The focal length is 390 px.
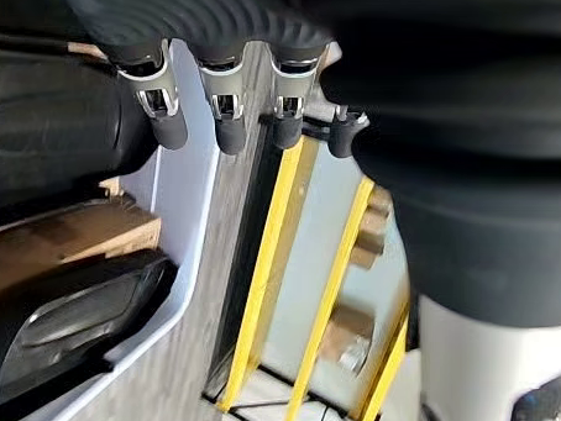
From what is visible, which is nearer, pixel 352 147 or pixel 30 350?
pixel 352 147

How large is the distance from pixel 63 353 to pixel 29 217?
0.165 meters

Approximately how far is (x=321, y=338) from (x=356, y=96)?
1.478m

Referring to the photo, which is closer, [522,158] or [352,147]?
[522,158]

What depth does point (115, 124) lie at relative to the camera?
43.8 centimetres

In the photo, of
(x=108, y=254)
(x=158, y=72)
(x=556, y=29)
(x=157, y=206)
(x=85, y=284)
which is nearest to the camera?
(x=556, y=29)

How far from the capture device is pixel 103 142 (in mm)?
428

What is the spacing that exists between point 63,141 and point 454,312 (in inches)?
16.32

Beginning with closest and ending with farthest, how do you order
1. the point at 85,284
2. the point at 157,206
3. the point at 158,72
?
the point at 158,72
the point at 85,284
the point at 157,206

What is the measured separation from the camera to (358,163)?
7.1cm

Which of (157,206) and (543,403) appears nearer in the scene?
(543,403)

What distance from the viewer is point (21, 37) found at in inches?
12.04

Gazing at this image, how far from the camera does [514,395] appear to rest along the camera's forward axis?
6.4cm

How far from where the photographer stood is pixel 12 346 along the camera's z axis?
31.1 centimetres

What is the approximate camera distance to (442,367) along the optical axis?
6.9 cm

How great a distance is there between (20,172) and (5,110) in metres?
0.057

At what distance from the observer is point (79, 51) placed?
1.219ft

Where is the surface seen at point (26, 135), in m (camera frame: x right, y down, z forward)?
(-0.235, -0.070, 0.345)

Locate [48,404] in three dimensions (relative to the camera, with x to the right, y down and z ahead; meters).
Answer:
(-0.242, 0.203, 0.382)

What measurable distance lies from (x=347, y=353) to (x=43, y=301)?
122.9cm

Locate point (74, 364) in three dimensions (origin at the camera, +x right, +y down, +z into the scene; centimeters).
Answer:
(-23.7, 17.8, 42.5)

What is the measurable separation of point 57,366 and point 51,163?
0.219 metres

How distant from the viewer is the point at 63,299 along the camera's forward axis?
13.86 inches
